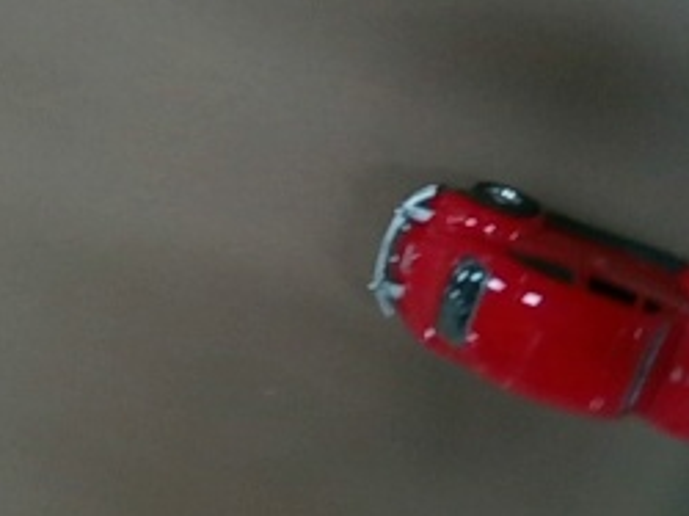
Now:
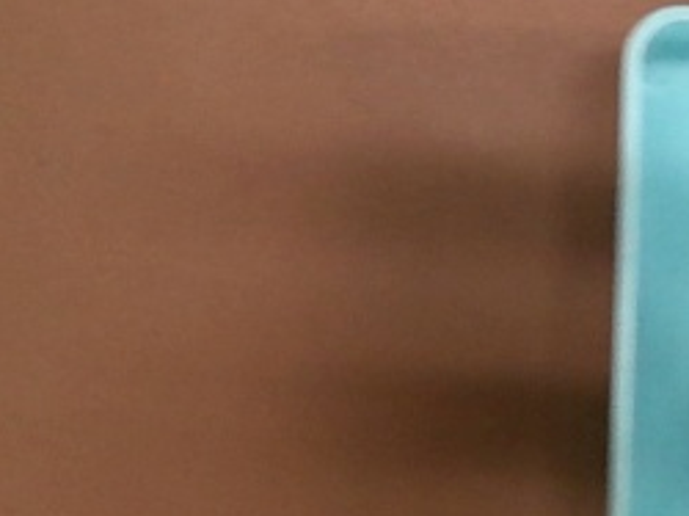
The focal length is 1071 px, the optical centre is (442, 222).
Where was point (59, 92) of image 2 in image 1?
out of view
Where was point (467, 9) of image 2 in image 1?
out of view
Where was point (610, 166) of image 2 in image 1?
out of view
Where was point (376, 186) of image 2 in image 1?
[612, 30]
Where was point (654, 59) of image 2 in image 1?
out of view
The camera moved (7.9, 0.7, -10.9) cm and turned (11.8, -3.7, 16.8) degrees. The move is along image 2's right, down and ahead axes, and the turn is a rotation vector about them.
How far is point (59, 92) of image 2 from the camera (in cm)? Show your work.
Same point in image 1: out of view, so can't triangulate
Depth ≈ 39.5 cm
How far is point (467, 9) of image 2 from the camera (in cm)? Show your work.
Same point in image 1: out of view, so can't triangulate
Depth ≈ 38.0 cm
